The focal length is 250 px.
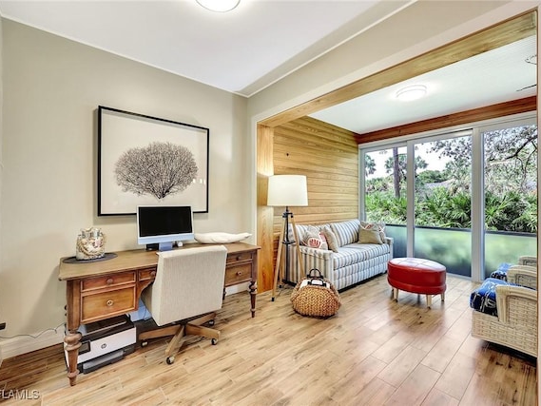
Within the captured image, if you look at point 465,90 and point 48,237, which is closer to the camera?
point 48,237

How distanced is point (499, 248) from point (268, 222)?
341 centimetres

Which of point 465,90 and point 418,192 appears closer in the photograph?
point 465,90

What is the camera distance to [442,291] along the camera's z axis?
2859 millimetres

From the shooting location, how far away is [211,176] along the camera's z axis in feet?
10.2

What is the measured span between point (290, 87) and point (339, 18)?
3.02 ft

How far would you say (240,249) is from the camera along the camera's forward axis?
254 cm

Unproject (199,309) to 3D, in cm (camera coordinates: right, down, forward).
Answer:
(-58, 86, 205)

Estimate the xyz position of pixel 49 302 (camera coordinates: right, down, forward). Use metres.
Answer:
(-1.87, 0.85, 2.19)

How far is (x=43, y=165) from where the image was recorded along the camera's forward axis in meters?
2.14

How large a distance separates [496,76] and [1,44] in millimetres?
4715

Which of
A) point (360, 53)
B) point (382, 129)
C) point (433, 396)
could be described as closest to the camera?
point (433, 396)

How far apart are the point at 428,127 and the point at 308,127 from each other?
207cm

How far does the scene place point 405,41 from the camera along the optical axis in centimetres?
181

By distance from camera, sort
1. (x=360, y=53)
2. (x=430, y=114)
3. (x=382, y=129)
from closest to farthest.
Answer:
(x=360, y=53) < (x=430, y=114) < (x=382, y=129)

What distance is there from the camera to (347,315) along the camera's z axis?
8.81 ft

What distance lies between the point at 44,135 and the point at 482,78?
448 centimetres

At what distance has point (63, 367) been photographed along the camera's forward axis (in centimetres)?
191

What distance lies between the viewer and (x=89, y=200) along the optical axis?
2.34 m

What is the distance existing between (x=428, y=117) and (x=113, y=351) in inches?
203

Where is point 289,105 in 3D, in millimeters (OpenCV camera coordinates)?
(217, -1098, 2801)

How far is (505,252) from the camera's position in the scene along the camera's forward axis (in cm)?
353

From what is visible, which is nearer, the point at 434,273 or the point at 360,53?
the point at 360,53
